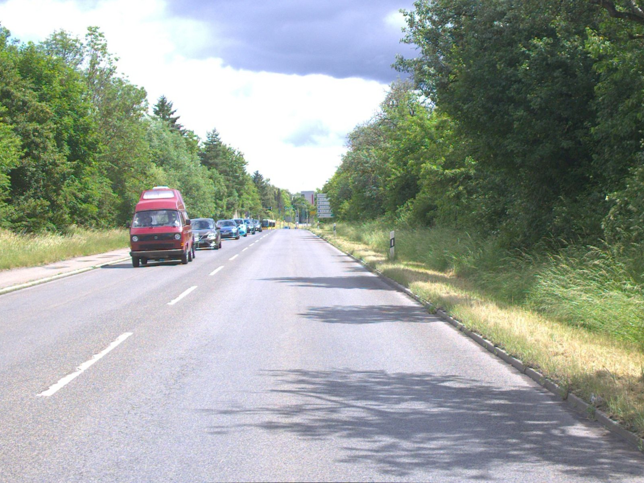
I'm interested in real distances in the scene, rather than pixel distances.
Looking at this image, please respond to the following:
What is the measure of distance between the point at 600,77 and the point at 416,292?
5.74 metres

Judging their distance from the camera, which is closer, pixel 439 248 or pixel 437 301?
pixel 437 301

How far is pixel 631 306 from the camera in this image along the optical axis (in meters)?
15.7

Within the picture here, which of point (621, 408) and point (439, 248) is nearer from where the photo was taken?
point (621, 408)

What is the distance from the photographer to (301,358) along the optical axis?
14.7 m

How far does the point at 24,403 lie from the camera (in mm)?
11042

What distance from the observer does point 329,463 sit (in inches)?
338

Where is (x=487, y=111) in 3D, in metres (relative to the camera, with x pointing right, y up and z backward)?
(3.63, 2.83, -30.26)

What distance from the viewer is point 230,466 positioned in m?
8.37

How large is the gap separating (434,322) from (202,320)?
333 cm

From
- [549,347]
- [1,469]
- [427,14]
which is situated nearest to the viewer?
[1,469]

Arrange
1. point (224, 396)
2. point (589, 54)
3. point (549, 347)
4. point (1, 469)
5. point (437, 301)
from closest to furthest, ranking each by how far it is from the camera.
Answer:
1. point (1, 469)
2. point (224, 396)
3. point (549, 347)
4. point (437, 301)
5. point (589, 54)

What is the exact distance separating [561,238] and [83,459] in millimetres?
23963

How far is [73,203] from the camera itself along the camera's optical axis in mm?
64387

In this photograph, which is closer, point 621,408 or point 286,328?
point 621,408

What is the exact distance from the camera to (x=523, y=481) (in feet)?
26.3

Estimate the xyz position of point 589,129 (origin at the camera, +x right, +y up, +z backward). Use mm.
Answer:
(5725, 2397, -29614)

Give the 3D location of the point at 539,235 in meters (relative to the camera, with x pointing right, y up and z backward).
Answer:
(5.32, 0.15, -33.75)

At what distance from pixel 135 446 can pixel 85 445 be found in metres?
0.33

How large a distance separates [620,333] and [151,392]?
262 inches

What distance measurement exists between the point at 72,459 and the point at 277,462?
1280 millimetres

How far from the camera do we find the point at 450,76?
103 feet

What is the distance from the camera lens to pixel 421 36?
33462 mm
